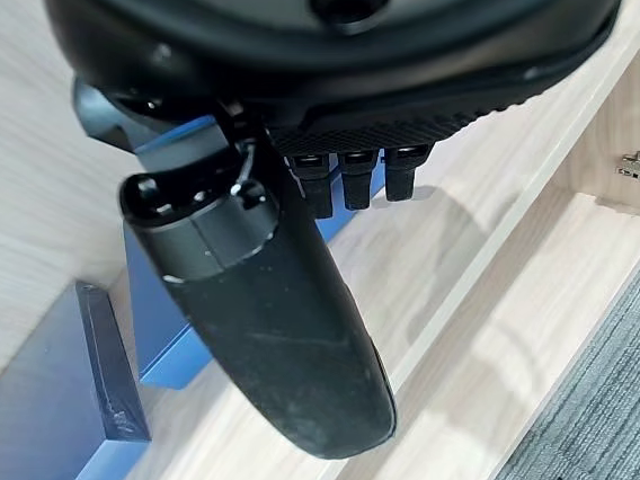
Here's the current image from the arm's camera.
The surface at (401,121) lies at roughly 6.4 cm from the camera.
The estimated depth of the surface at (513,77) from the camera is 5.0 cm.
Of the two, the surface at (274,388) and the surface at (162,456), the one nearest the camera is the surface at (274,388).
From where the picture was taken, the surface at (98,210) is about 33.1 cm away.
